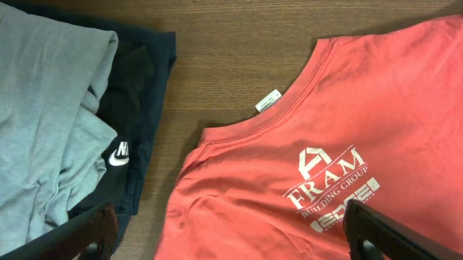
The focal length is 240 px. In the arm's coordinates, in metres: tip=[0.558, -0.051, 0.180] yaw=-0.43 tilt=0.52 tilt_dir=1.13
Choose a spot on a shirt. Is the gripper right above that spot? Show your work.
Shirt: pixel (356, 138)
Where the gripper would land: (229, 168)
Gap right in the picture ≈ 0.152 m
Gap up in the picture ≈ 0.037 m
Picture right, in the arm's axes = (cos(yaw), sin(yaw)) = (cos(-0.43), sin(-0.43)) = (0.909, -0.417)
Picture up, in the arm's axes = (-sin(yaw), cos(yaw)) = (0.417, 0.909)
Move = gap right × picture right + gap up × picture up = 0.152 × (0.909, -0.417) + 0.037 × (0.417, 0.909) = (0.154, -0.030) m
New position = tip + move = (0.558, -0.051) + (0.154, -0.030) = (0.712, -0.081) m
Length of the move = √(0.154² + (-0.030)²) = 0.157 m
Lined up (within 0.02 m)? 0.157 ≥ 0.02, so no
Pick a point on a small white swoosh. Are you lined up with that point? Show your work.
Small white swoosh: pixel (116, 162)
Where the gripper would land: (229, 168)
Gap right in the picture ≈ -0.114 m
Gap up in the picture ≈ 0.008 m
Picture right, in the arm's axes = (cos(yaw), sin(yaw)) = (cos(-0.43), sin(-0.43)) = (0.909, -0.417)
Picture up, in the arm's axes = (-sin(yaw), cos(yaw)) = (0.417, 0.909)
Move = gap right × picture right + gap up × picture up = -0.114 × (0.909, -0.417) + 0.008 × (0.417, 0.909) = (-0.100, 0.055) m
New position = tip + move = (0.558, -0.051) + (-0.100, 0.055) = (0.458, 0.004) m
Length of the move = √((-0.100)² + 0.055²) = 0.114 m
Lined up (within 0.02 m)? 0.114 ≥ 0.02, so no
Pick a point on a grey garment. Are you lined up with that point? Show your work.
Grey garment: pixel (56, 54)
Where the gripper would land: (229, 168)
Gap right in the picture ≈ -0.147 m
Gap up in the picture ≈ 0.102 m
Picture right, in the arm's axes = (cos(yaw), sin(yaw)) = (cos(-0.43), sin(-0.43)) = (0.909, -0.417)
Picture up, in the arm's axes = (-sin(yaw), cos(yaw)) = (0.417, 0.909)
Move = gap right × picture right + gap up × picture up = -0.147 × (0.909, -0.417) + 0.102 × (0.417, 0.909) = (-0.091, 0.154) m
New position = tip + move = (0.558, -0.051) + (-0.091, 0.154) = (0.467, 0.103) m
Length of the move = √((-0.091)² + 0.154²) = 0.179 m
Lined up (within 0.02 m)? 0.179 ≥ 0.02, so no
